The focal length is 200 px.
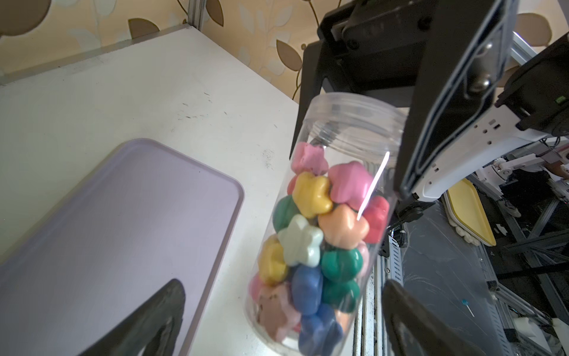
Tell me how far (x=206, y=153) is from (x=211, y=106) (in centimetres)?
14.0

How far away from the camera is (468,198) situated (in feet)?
2.67

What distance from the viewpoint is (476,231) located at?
0.71 metres

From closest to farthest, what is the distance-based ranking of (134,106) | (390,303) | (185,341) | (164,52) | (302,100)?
(390,303)
(302,100)
(185,341)
(134,106)
(164,52)

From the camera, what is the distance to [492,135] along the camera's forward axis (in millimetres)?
322

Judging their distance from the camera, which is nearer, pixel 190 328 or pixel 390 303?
pixel 390 303

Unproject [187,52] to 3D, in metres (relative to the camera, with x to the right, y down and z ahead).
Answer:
(-0.272, -0.327, 0.557)

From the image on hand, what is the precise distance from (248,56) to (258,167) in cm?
45.3

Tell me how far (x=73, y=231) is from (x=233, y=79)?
48.6 centimetres

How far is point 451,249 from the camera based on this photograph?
0.65 meters

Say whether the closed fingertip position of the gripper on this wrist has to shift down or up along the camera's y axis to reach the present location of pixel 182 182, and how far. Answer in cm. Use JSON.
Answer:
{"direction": "up", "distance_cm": 4.1}

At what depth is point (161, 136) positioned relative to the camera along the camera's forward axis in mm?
388

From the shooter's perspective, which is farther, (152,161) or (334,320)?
(152,161)

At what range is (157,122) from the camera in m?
0.40

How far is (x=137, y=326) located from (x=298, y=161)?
9.6 centimetres

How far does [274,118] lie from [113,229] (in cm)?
43.5

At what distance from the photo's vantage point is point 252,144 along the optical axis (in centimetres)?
48.7

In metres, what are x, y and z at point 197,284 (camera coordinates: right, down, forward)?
(-0.127, 0.147, 0.290)

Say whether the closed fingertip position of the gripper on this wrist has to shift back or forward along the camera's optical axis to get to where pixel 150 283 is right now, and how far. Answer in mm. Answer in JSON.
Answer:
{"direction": "forward", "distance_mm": 173}

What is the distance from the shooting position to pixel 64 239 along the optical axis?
0.25 m

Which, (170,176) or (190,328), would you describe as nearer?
(190,328)

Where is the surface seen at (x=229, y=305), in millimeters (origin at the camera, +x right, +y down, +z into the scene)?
(-82, 180, 298)

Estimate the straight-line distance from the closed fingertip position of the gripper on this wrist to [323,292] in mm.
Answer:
21

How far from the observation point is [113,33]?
1.515 ft

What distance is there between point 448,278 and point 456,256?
0.12 meters

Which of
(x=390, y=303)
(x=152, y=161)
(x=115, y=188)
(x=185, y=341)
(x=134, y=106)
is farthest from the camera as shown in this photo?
(x=134, y=106)

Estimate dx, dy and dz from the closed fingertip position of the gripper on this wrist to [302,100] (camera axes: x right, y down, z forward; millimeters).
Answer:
(14, -104, 53)
